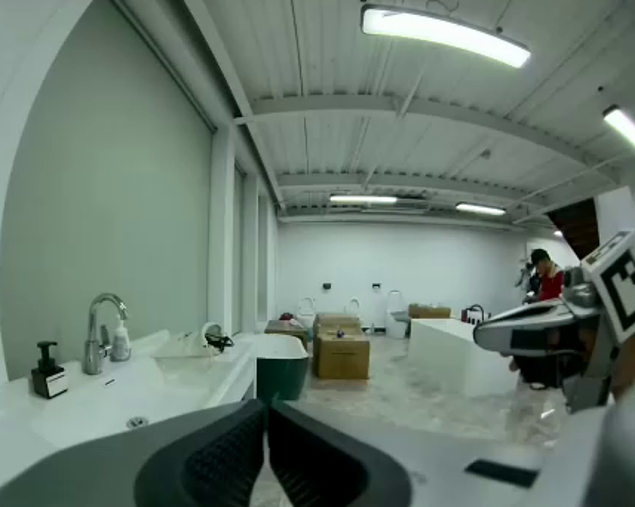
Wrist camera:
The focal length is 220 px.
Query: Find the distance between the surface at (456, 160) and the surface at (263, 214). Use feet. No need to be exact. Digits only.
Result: 11
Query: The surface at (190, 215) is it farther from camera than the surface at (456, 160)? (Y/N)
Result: N.
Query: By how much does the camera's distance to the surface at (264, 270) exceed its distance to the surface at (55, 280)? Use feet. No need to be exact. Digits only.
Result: 11
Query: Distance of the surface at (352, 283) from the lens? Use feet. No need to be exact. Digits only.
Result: 17
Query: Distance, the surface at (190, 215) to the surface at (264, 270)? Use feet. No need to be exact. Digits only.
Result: 8
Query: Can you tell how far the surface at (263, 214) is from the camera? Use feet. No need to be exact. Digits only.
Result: 13
